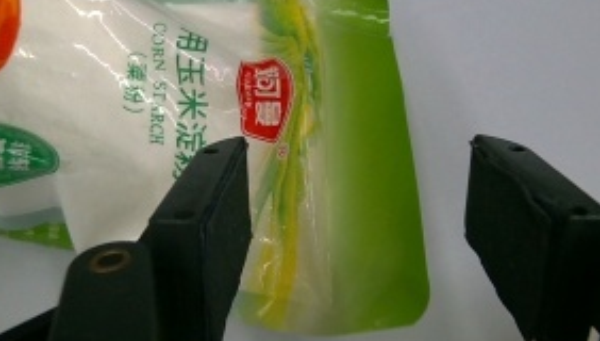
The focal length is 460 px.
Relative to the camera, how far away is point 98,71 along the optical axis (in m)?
0.154

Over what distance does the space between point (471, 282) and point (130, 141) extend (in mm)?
145

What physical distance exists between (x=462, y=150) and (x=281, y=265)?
0.103m

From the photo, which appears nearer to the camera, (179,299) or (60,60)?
(179,299)

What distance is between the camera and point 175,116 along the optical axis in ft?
0.511

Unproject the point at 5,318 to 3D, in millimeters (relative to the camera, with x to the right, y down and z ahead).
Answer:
(-104, 52, 172)

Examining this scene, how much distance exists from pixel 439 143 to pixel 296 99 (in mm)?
79

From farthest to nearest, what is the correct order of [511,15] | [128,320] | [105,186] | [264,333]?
[511,15], [264,333], [105,186], [128,320]

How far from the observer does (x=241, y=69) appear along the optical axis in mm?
161

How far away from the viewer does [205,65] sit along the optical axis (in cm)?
15.9

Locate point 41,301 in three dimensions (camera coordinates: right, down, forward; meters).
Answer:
(-0.093, 0.047, 0.174)

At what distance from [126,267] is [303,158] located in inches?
3.94

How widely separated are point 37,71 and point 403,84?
14.4 cm

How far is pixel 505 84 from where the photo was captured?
0.712 feet

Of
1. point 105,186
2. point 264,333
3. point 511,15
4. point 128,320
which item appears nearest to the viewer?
point 128,320

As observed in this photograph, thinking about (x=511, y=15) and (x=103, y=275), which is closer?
(x=103, y=275)

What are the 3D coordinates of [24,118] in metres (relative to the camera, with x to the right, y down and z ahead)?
(-0.082, -0.016, 0.141)

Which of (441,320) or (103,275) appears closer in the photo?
(103,275)

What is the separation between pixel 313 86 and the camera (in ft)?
0.548

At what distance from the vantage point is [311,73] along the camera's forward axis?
16.9 centimetres

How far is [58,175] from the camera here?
5.51 inches

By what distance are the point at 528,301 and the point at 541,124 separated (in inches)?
6.47

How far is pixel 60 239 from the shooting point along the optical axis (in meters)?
0.164
